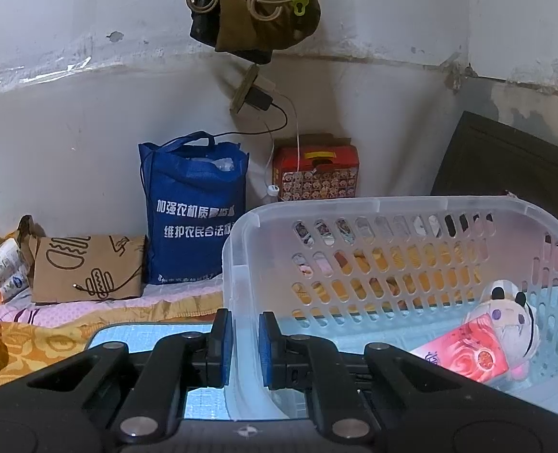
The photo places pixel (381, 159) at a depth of 1160 millimeters.
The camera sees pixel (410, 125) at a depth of 1143 millimeters.
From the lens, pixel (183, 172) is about 799 millimeters away.
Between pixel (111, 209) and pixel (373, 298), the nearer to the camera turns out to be pixel (373, 298).
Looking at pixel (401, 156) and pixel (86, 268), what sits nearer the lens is pixel (86, 268).
